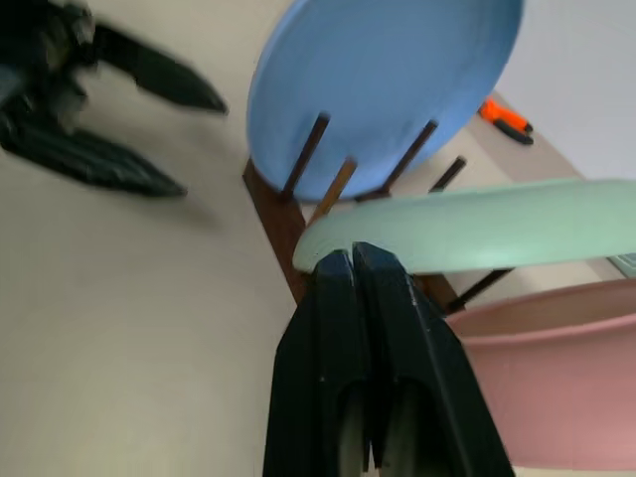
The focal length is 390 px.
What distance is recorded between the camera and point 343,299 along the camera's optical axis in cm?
7.1

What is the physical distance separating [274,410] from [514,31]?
11.37 inches

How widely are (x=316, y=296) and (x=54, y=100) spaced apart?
16.2 cm

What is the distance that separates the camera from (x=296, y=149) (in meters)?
0.255

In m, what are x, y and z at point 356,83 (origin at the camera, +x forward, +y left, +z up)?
(0.255, -0.028, 0.100)

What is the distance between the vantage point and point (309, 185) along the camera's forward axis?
0.941 feet

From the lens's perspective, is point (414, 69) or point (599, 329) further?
point (414, 69)

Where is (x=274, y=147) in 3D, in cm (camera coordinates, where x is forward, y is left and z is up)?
(24.1, 2.3, 5.5)

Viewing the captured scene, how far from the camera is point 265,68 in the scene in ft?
0.610

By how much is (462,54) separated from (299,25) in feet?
0.472

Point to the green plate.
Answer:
(497,234)

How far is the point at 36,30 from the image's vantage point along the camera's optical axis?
0.160 metres

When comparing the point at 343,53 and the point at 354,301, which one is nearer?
the point at 354,301

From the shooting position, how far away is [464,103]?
0.301m

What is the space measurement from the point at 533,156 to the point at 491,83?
339 mm

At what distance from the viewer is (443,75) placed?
0.925 feet

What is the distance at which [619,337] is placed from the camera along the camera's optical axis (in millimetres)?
106

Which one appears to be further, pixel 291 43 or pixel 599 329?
pixel 291 43
